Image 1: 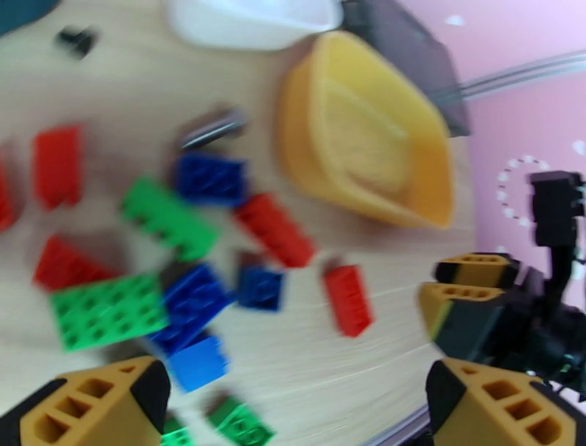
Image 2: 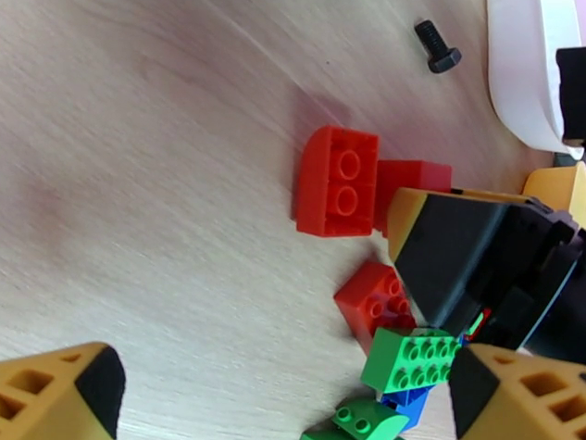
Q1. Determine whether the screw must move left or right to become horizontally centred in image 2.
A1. left

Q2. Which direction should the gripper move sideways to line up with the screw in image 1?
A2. left

